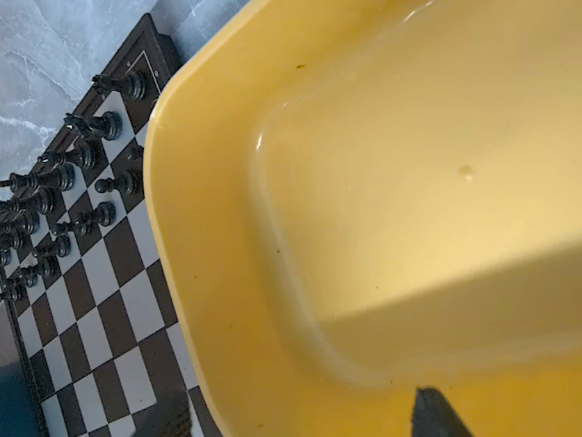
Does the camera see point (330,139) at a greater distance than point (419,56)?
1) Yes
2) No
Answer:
1
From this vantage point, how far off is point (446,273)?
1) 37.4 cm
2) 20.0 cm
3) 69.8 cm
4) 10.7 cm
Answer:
2
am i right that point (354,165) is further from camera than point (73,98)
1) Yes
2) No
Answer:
2
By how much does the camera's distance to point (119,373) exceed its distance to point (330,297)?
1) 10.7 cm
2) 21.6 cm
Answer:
1
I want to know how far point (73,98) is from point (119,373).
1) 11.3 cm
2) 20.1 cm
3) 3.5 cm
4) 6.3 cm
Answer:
2
